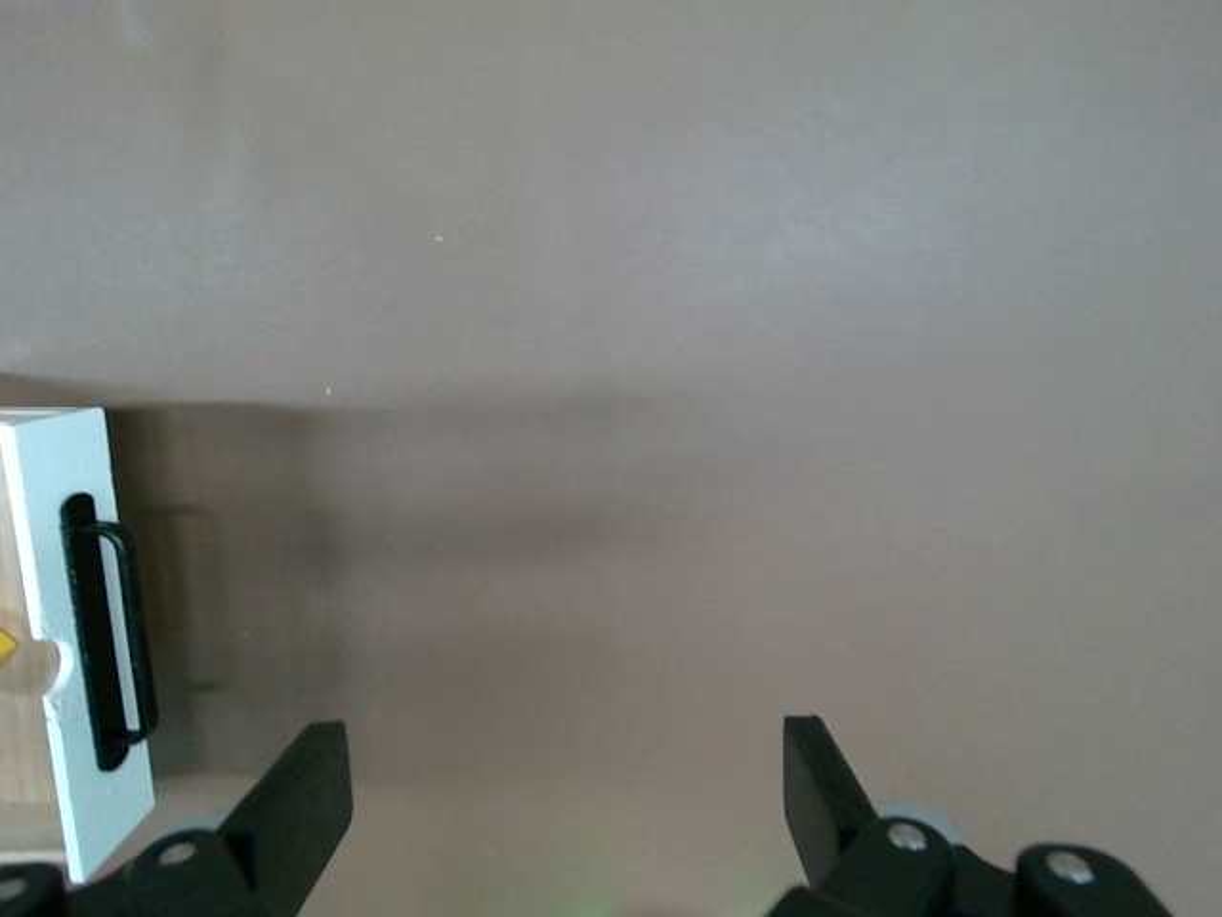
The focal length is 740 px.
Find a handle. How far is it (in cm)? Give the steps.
Pixel: (86, 533)
Endpoints: (92, 499), (128, 747)
Size in pixels = √((128 - 92)² + (747 - 499)²) = 251 px
Real size ≈ 18.0 cm
Depth = focal length · real size / size in pixels = 740 · 18.0 / 251 = 53.1 cm
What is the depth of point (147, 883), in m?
0.097
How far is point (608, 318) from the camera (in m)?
0.569
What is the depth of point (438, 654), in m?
0.645
